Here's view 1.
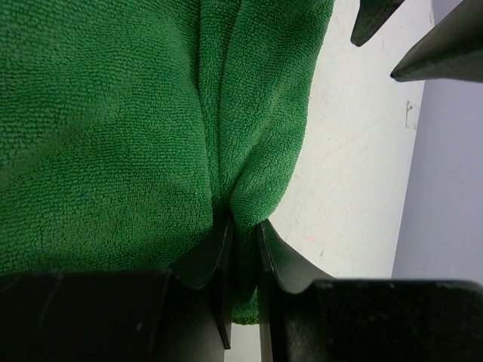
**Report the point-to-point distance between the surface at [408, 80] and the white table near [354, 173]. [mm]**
233

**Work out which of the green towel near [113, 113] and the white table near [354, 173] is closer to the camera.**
green towel

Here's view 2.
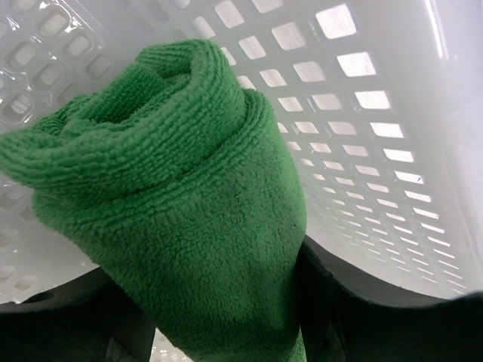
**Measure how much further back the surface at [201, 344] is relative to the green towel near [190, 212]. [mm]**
26

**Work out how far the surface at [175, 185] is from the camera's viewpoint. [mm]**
61

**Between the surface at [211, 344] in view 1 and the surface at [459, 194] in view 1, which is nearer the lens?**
surface at [211, 344] in view 1

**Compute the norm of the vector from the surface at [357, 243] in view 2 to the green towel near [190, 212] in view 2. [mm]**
134

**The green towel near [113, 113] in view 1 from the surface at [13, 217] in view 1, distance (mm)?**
43

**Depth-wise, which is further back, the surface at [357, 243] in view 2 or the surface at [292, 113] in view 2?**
surface at [357, 243] in view 2

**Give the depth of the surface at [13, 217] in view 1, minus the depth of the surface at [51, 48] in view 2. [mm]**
-28

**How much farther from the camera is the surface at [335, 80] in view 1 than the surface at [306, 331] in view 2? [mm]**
153

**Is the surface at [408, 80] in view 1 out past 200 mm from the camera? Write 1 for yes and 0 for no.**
0

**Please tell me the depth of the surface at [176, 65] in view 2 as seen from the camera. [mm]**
71

